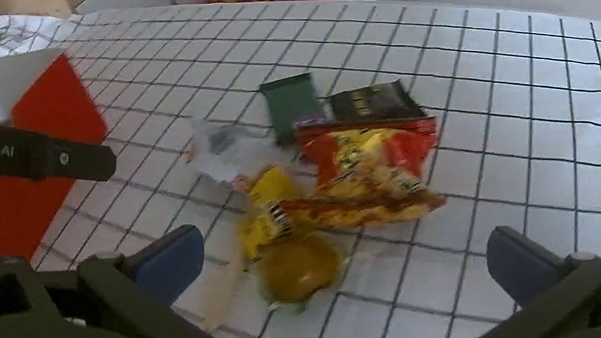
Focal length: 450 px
distance from camera to the round orange snack at (x=300, y=269)	26.5 cm.
the round orange snack at (x=300, y=269) est. width	5.4 cm.
d(the red box at (x=11, y=214), the round orange snack at (x=300, y=269))	27.0 cm.
